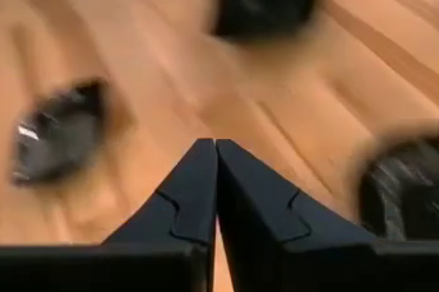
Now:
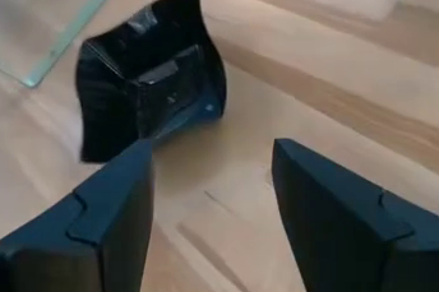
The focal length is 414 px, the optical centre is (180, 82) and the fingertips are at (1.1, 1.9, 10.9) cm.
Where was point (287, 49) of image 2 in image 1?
[367, 10]
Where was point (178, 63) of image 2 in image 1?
out of view
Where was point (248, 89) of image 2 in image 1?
[330, 28]
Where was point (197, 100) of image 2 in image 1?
[285, 22]
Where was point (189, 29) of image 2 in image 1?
out of view
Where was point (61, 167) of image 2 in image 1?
[176, 45]
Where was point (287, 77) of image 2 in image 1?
[363, 30]
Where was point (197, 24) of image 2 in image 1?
out of view
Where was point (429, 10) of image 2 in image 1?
out of view
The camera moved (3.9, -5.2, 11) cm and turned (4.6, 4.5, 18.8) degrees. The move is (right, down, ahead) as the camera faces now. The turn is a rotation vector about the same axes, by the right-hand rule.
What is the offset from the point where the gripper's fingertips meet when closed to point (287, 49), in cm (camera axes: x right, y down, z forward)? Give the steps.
Same point in image 1: (367, 10)
Lens distortion: small
Corrected for the turn = (367, 10) rotated by (-4.6, -4.5, -18.8) degrees = (301, -4)
Shift in y = -4 - 49 = -53 px
Pixels from centre = -4 - 82 = -86 px
Depth = (focal length * move down - pixels from centre * move ahead) / shift = (414 * (-5.2) - (-86) * 11) / (-53) = (-2152.8 - (-946)) / (-53) = -1206.8 / (-53) = 22.8 cm
Right of the camera = (x - centre x) * depth / focal length = (287 - 180) * 22.8 / 414 = 5.9 cm
Down from the camera = (y - centre y) * depth / focal length = (49 - 82) * 22.8 / 414 = -1.8 cm
Offset = (right, down, depth) - fingertips = (5.9, -1.8, 22.8) - (1.1, 1.9, 10.9) = (4.8, -3.7, 11.9) cm
Between the fingers? no
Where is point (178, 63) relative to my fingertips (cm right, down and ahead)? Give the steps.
Same point in image 1: out of view, so can't triangulate
Estimated depth ≈ 24.0 cm
Right of the camera = (x - centre x) * depth / focal length = (178 - 180) * 24.0 / 414 = -0.1 cm
Down from the camera = (y - centre y) * depth / focal length = (63 - 82) * 24.0 / 414 = -1.1 cm
Offset = (right, down, depth) - fingertips = (-0.1, -1.1, 24.0) - (1.1, 1.9, 10.9) = (-1.2, -3.0, 13.1) cm
Between the fingers? no
